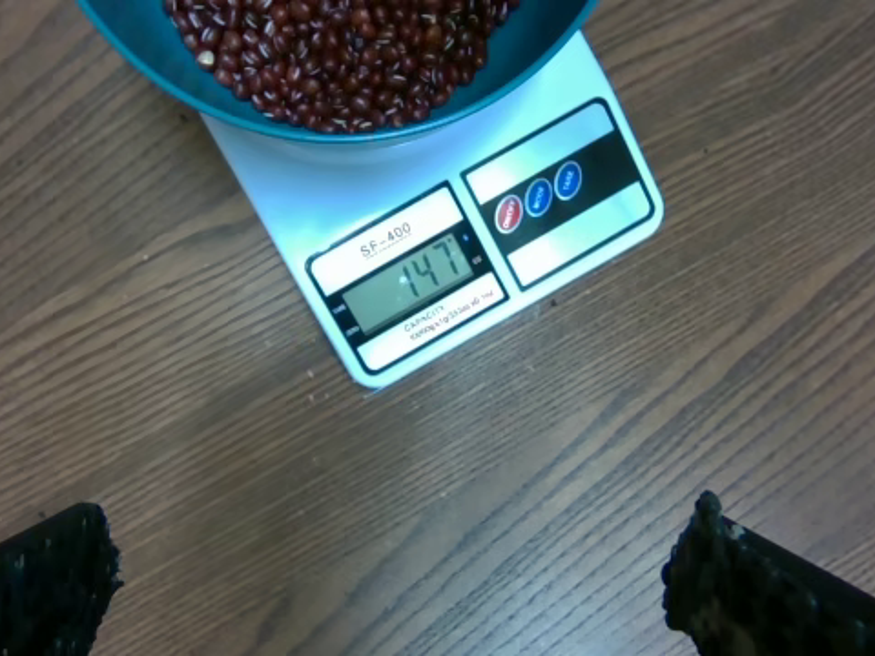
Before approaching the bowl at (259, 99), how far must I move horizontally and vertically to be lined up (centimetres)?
Left 5.0 cm, up 5.4 cm.
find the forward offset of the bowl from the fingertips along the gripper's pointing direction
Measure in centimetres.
Approx. 15.0 cm.
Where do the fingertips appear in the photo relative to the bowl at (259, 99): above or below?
Below.
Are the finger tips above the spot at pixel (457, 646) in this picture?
Yes.
